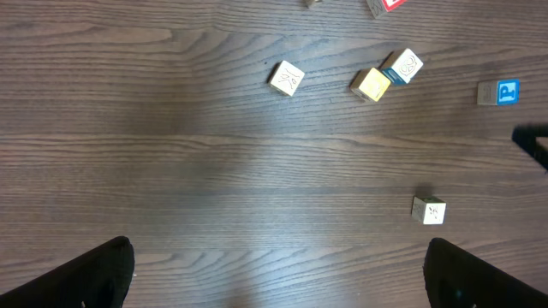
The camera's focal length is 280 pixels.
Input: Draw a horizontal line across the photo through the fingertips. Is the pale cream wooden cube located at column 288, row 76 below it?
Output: No.
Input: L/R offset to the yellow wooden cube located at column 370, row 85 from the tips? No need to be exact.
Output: Right by 113 millimeters.
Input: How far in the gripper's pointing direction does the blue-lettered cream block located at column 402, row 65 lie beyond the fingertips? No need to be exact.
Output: About 269 millimeters.
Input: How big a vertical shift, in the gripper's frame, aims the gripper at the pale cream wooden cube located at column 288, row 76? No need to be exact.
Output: Up by 13 millimeters.
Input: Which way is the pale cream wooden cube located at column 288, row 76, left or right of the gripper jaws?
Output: Right.
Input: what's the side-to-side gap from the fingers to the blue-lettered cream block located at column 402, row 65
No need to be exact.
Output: Right by 151 millimeters.
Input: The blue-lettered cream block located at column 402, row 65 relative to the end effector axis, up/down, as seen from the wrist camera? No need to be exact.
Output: Up by 23 millimeters.
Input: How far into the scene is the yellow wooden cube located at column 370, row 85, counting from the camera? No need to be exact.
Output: About 327 millimeters.
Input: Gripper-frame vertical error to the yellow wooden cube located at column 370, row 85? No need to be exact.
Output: Up by 1 millimeter.
